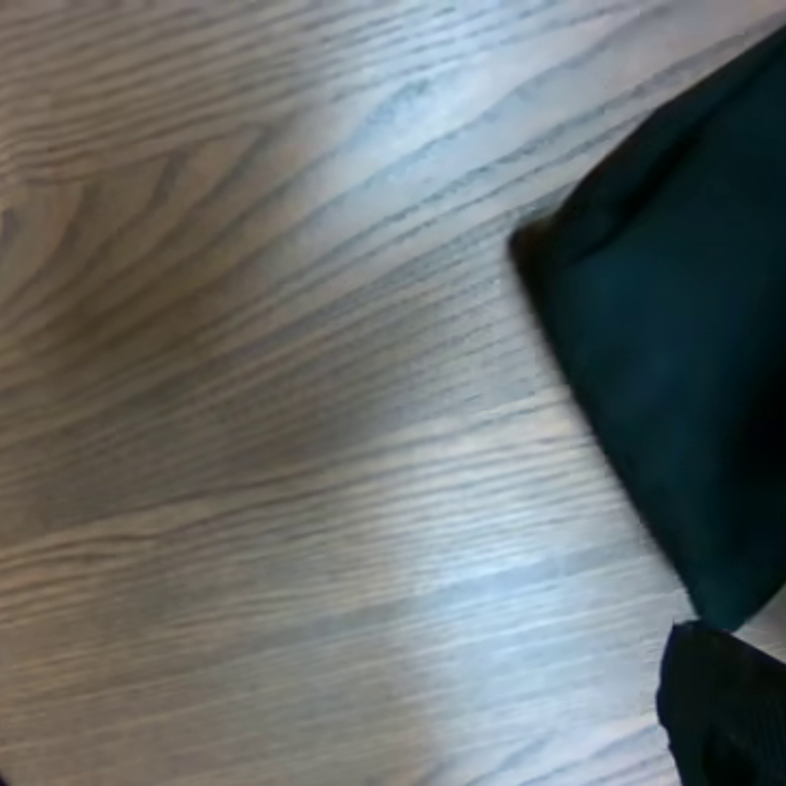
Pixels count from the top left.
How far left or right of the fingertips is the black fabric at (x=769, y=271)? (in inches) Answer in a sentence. The off-center distance of the black fabric at (x=769, y=271) from the gripper centerline is 6.2 inches to the right.
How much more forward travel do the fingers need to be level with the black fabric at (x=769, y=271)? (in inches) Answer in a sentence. The approach-axis offset between the TCP and the black fabric at (x=769, y=271) is 6.9 inches.
